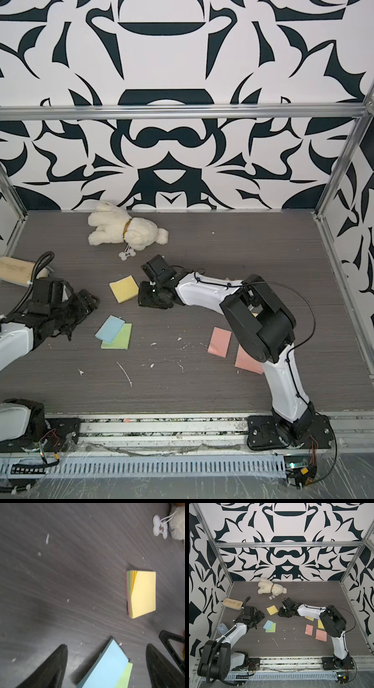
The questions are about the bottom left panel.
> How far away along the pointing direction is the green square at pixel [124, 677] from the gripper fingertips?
That'd be 3.1 cm.
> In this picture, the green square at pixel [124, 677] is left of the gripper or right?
Right for the green square at pixel [124, 677].
